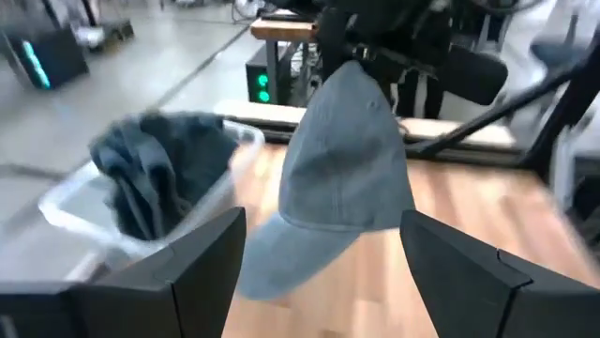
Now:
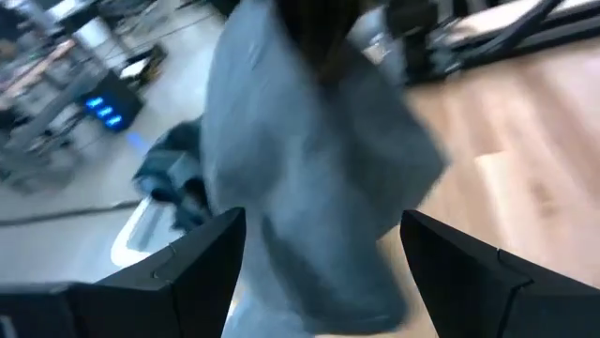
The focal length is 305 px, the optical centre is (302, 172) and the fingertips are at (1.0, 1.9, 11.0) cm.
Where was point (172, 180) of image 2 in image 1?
[134, 160]
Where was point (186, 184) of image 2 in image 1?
[152, 168]
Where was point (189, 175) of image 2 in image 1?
[156, 160]
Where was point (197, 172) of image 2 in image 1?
[164, 160]
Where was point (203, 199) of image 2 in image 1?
[160, 186]
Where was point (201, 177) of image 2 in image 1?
[166, 166]
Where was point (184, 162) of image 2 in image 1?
[152, 148]
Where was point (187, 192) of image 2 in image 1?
[151, 175]
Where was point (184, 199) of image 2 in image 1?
[139, 180]
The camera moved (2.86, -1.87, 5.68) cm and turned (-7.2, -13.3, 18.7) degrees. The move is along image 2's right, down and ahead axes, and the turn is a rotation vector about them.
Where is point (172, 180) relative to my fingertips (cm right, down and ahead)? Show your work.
Same point in image 1: (134, 160)
Lens distortion: small
Without the rotation = (134, 160) rotated by (7.2, 13.3, -18.7) degrees = (214, 164)
Shift in x = 214 - 172 = 42 px
Pixels from centre = 214 - 302 = -88 px
Depth = (focal length * move right - pixels from centre * move ahead) / shift = (305 * 2.86 - (-88) * 5.68) / 42 = (872.3 - (-499.84)) / 42 = 1372.14 / 42 = 32.7 cm
Right of the camera = (x - centre x) * depth / focal length = (172 - 302) * 32.7 / 305 = -13.9 cm
Down from the camera = (y - centre y) * depth / focal length = (180 - 172) * 32.7 / 305 = 0.9 cm
Offset = (right, down, depth) - fingertips = (-13.9, 0.9, 32.7) - (1.0, 1.9, 11.0) = (-14.9, -1.0, 21.7) cm
Between the fingers? no
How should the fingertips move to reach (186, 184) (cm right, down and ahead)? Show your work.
Same point in image 1: (152, 168)
Lens distortion: small
Without the rotation = (152, 168) rotated by (7.2, 13.3, -18.7) degrees = (231, 166)
Shift in x = 231 - 186 = 45 px
Pixels from centre = 231 - 302 = -71 px
Depth = (focal length * move right - pixels from centre * move ahead) / shift = (305 * 2.86 - (-71) * 5.68) / 45 = (872.3 - (-403.28)) / 45 = 1275.58 / 45 = 28.3 cm
Right of the camera = (x - centre x) * depth / focal length = (186 - 302) * 28.3 / 305 = -10.8 cm
Down from the camera = (y - centre y) * depth / focal length = (184 - 172) * 28.3 / 305 = 1.1 cm
Offset = (right, down, depth) - fingertips = (-10.8, 1.1, 28.3) - (1.0, 1.9, 11.0) = (-11.8, -0.8, 17.3) cm
Between the fingers? no
